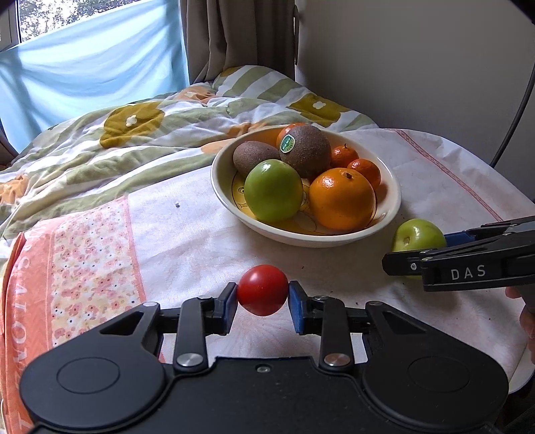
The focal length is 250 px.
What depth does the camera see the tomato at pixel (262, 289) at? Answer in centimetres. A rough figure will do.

14 centimetres

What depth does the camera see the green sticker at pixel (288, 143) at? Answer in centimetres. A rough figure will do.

23 centimetres

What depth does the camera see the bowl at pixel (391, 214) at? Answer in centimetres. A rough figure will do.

20 centimetres

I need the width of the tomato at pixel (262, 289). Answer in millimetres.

29 millimetres

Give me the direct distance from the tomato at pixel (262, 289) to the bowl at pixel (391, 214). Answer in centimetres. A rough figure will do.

14 centimetres

